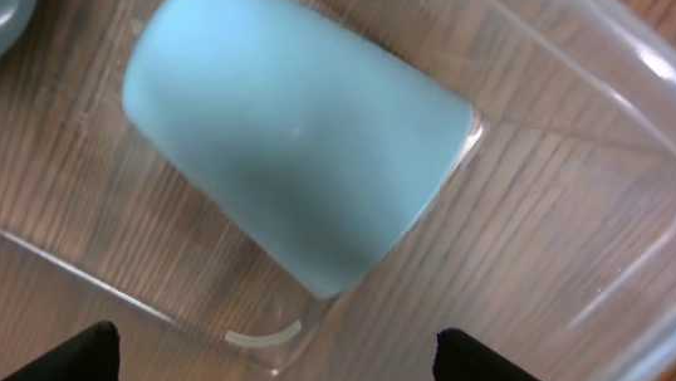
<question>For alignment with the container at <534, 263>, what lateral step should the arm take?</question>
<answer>11.9 cm to the right</answer>
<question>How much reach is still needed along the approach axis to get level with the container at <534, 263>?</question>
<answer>About 8.5 cm</answer>
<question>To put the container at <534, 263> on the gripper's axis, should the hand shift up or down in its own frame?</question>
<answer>Down</answer>
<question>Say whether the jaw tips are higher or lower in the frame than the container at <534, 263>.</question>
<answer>Lower</answer>
